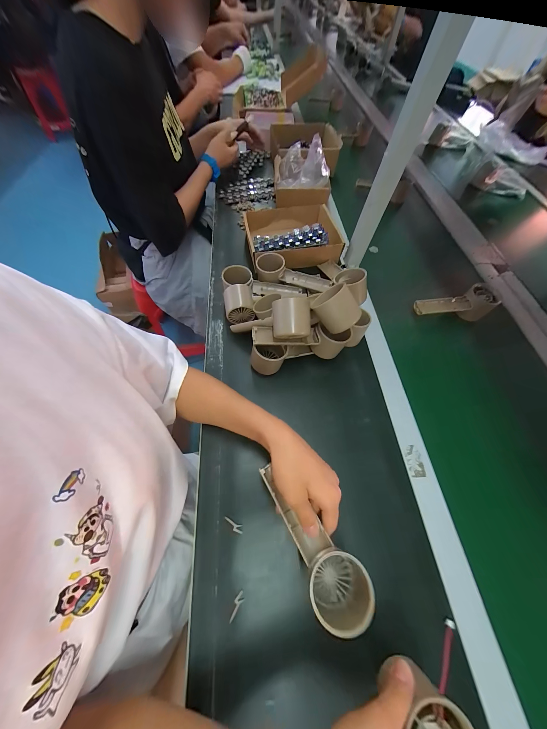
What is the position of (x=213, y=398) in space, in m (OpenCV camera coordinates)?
(-0.080, 0.046, 0.315)

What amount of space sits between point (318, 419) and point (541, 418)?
54.0cm

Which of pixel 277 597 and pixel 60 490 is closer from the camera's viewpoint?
pixel 60 490

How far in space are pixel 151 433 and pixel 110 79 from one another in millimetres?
731

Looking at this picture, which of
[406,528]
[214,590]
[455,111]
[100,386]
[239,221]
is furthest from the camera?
[455,111]

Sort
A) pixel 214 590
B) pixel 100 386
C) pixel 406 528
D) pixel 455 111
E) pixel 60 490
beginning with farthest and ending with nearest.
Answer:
1. pixel 455 111
2. pixel 406 528
3. pixel 214 590
4. pixel 100 386
5. pixel 60 490

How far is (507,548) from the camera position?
0.496 m

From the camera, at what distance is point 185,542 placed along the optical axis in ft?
1.126

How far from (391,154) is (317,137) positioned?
38.7 centimetres

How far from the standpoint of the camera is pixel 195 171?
2.090ft

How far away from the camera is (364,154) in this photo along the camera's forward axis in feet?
3.226

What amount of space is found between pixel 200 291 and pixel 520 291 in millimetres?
872

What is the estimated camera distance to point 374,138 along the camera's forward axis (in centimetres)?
92.3

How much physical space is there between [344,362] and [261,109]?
1.133 m

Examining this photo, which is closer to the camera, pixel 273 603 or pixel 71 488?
pixel 71 488

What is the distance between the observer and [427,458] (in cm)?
35.9

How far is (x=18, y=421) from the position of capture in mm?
141

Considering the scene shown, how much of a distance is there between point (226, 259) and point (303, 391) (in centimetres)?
36.4

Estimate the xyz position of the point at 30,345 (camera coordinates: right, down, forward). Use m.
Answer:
(-0.161, -0.013, 0.155)

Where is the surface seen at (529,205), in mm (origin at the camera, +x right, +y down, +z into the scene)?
(886, -550, 811)

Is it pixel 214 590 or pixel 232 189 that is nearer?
pixel 214 590

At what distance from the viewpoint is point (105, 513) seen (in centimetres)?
17.9

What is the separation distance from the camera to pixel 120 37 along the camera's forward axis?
0.409m
